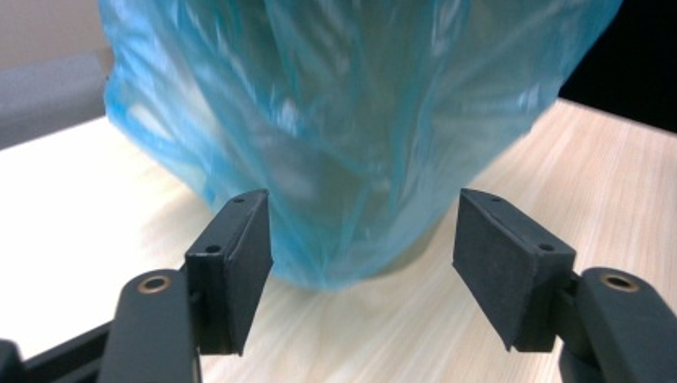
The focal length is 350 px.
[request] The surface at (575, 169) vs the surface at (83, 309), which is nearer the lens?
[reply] surface at (83, 309)
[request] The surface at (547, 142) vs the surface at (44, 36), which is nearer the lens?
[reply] surface at (547, 142)
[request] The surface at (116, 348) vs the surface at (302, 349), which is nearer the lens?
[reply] surface at (116, 348)
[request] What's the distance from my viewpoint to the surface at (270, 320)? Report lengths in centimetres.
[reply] 22.2
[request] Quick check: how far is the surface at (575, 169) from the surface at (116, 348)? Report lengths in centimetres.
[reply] 44.3
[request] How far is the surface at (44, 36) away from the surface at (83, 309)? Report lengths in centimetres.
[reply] 141.4
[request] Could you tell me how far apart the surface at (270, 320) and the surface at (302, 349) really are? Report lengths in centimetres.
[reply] 2.8
